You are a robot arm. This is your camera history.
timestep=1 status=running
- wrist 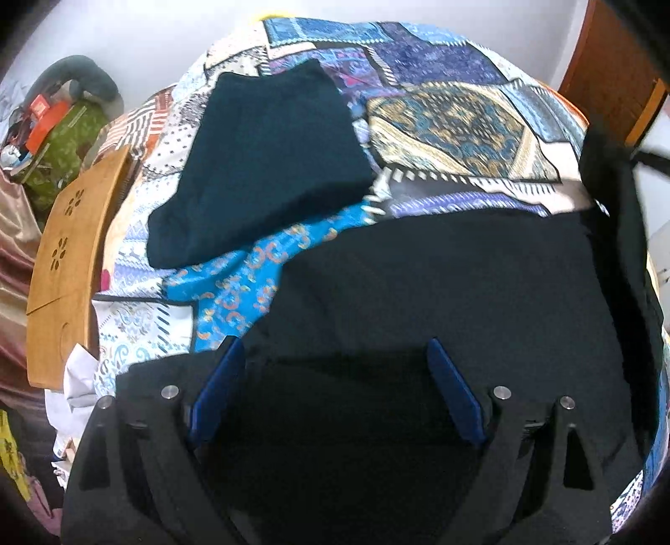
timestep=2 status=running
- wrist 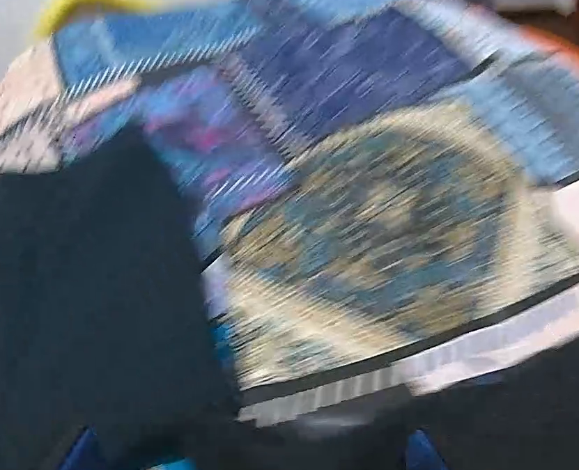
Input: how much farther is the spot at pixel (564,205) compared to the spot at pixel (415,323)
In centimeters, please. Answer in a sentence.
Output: The spot at pixel (564,205) sits 4.7 cm further back.
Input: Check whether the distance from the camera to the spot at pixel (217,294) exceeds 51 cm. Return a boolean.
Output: False
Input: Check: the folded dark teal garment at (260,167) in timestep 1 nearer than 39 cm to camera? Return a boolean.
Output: True
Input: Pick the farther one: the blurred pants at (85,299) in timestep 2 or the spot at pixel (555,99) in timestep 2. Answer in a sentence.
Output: The spot at pixel (555,99) in timestep 2 is the farther one.
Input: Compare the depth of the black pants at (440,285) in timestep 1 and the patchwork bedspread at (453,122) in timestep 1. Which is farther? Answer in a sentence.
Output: The patchwork bedspread is deeper.
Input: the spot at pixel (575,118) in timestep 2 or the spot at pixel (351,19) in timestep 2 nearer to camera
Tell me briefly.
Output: Going with the spot at pixel (575,118) in timestep 2.
